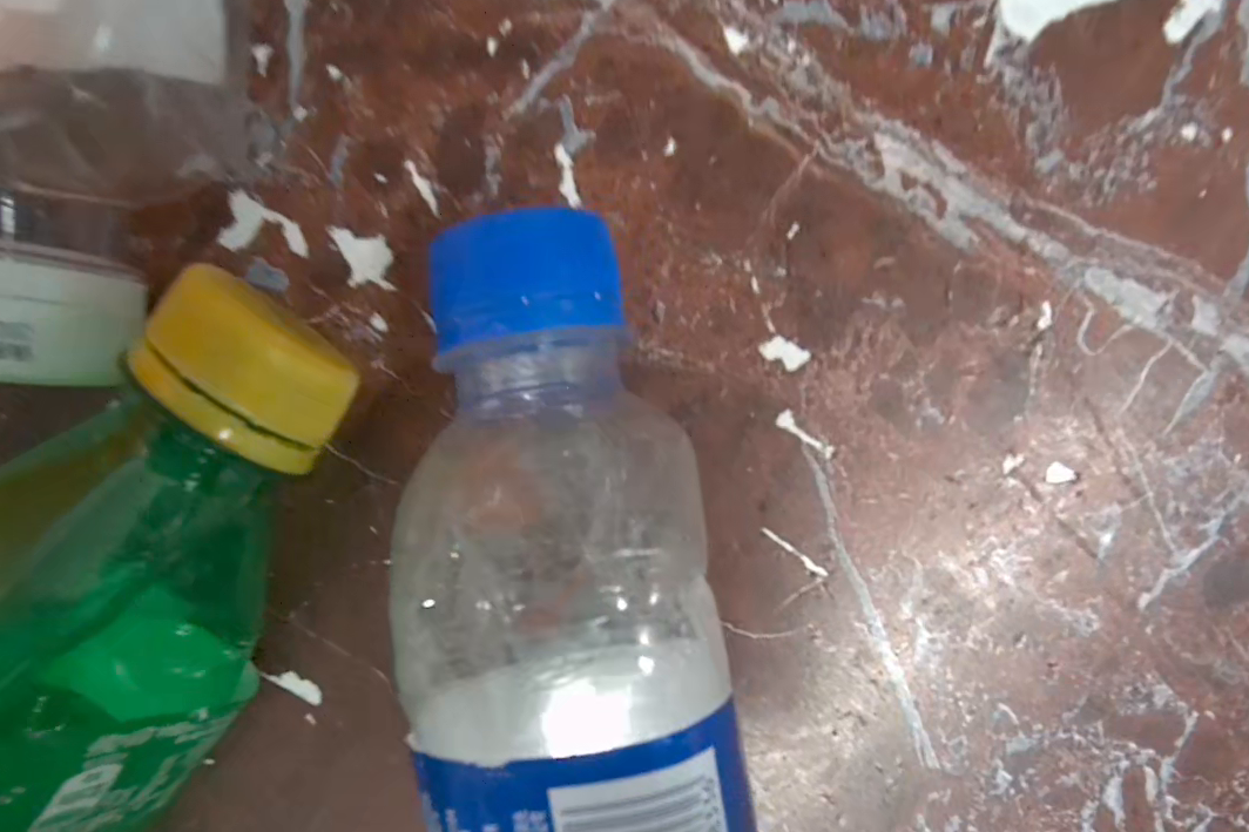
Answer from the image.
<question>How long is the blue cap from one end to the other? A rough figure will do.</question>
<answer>roughly 3 centimeters</answer>
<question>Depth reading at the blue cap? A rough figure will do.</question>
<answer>roughly 11 centimeters</answer>
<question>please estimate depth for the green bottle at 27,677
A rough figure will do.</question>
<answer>roughly 11 centimeters</answer>
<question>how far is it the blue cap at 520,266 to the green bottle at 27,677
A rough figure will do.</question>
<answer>roughly 9 centimeters</answer>
